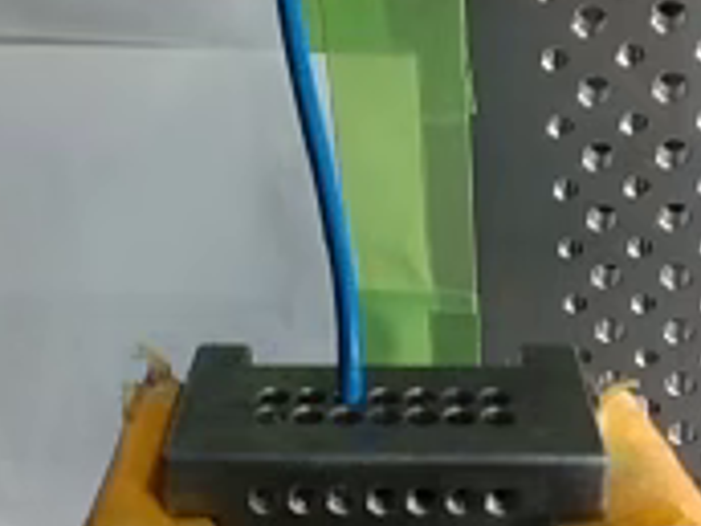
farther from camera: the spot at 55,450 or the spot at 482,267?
spot at 55,450
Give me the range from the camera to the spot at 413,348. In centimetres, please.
39.9
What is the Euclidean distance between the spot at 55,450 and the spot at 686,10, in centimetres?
30.5
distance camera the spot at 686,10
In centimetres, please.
31.6
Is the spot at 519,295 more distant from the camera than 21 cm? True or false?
True.
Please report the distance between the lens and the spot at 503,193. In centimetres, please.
35.9
